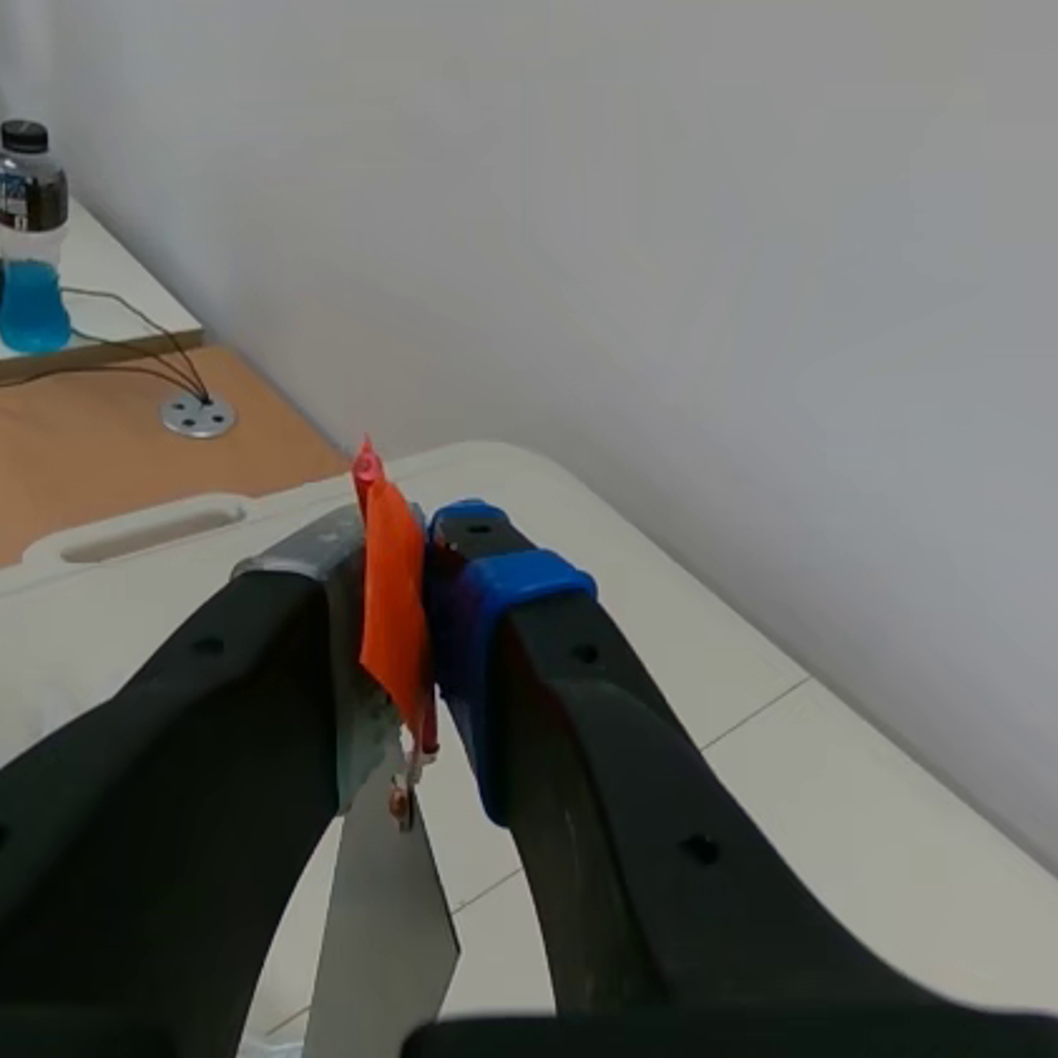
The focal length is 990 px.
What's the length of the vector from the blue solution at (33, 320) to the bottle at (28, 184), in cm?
around 15.0 centimetres

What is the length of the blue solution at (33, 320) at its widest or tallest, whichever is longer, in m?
around 0.090 metres

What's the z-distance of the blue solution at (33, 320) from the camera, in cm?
around 98.6 centimetres

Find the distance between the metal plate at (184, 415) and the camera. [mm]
around 982 millimetres

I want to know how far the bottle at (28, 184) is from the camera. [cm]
around 88.6 centimetres

